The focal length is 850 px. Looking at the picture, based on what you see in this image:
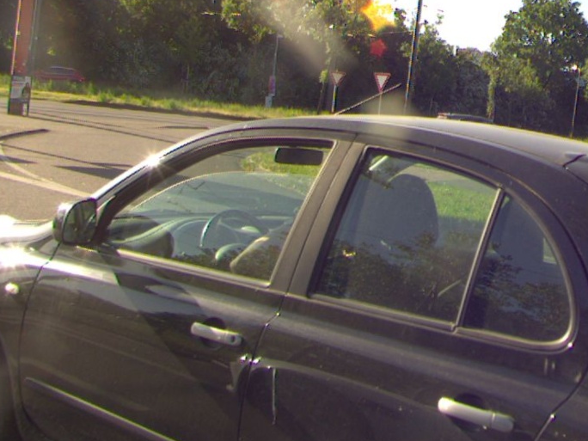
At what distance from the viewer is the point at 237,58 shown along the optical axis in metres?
75.2

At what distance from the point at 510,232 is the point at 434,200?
1.64 ft

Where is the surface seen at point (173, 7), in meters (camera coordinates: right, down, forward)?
(-9.83, -17.28, 73.86)

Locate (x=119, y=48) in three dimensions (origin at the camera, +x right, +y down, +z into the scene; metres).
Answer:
(-13.65, -13.42, 72.14)

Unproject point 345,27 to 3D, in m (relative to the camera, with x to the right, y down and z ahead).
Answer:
(2.72, -9.96, 45.46)

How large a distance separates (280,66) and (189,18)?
8.58 meters

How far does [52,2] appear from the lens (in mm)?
64777

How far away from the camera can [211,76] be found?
7387 centimetres

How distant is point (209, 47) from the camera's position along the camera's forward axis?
74819 mm

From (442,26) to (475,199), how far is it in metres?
59.6

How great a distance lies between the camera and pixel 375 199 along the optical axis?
8.49 ft

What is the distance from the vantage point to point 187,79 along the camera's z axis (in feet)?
244

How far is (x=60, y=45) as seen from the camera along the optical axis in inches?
2850

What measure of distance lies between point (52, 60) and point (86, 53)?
9.14 ft

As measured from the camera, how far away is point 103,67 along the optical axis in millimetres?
71539

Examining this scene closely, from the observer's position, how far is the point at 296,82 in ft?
250

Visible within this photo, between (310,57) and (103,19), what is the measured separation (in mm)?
17575

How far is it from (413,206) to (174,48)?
249ft
